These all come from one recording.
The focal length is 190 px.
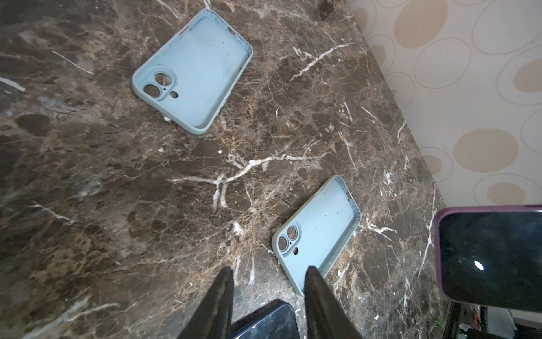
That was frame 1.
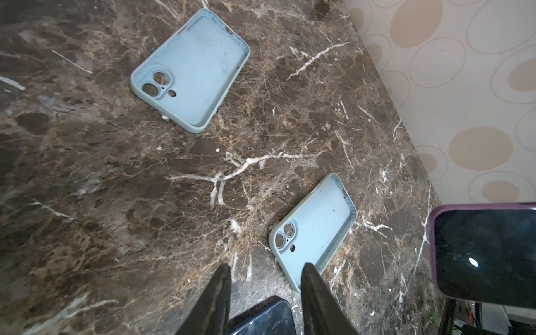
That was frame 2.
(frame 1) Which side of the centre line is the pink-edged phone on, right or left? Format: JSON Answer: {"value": "right"}
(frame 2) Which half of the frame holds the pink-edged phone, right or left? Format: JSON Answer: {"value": "right"}
